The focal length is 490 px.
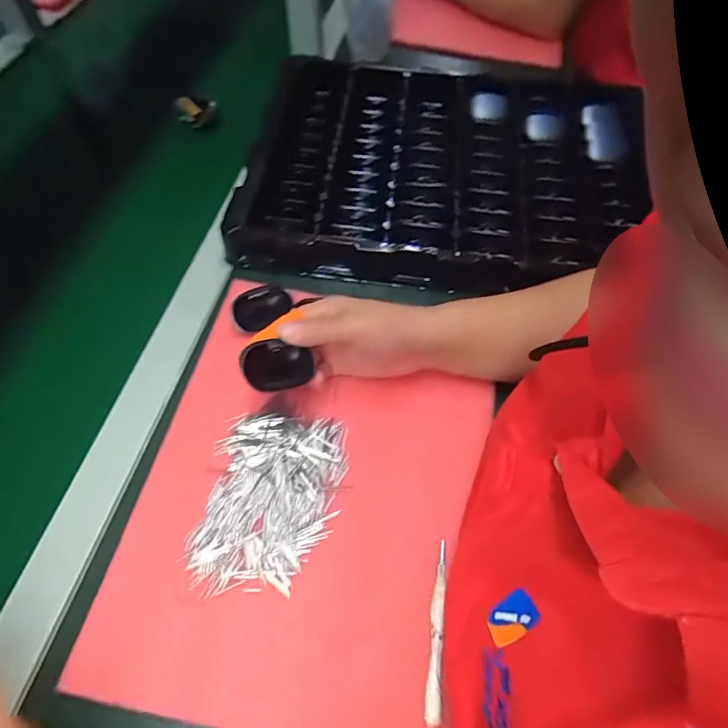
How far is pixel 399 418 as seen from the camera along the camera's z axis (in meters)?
0.416

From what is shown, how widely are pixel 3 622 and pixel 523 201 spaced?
573 millimetres

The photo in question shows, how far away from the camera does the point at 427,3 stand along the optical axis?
83.0 centimetres

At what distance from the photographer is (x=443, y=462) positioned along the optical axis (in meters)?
0.393

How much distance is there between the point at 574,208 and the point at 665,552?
465 mm

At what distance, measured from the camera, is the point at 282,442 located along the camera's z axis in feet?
1.308

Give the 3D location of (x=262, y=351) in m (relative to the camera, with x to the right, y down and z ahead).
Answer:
(-0.074, -0.009, 0.357)

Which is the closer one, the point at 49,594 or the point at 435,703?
the point at 435,703

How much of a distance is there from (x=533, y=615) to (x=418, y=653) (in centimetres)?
14.5

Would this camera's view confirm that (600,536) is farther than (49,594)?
No

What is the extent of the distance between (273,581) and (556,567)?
0.207 meters

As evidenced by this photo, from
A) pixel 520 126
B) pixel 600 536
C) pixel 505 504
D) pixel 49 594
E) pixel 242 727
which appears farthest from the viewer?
pixel 520 126

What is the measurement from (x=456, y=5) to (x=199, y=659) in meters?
1.046

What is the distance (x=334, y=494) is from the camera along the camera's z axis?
38.0 centimetres

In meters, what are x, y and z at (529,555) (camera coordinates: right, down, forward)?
(0.080, 0.093, 0.237)

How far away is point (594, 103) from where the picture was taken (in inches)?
24.51

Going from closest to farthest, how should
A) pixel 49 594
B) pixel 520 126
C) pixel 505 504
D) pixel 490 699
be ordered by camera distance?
pixel 490 699, pixel 505 504, pixel 49 594, pixel 520 126

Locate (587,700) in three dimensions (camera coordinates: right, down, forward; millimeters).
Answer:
(75, 113, 165)

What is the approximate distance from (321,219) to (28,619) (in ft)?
1.339

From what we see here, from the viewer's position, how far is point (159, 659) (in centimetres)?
31.9

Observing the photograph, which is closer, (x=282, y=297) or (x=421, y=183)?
(x=282, y=297)

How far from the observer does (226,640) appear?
1.074ft

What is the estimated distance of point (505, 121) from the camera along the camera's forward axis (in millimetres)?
618
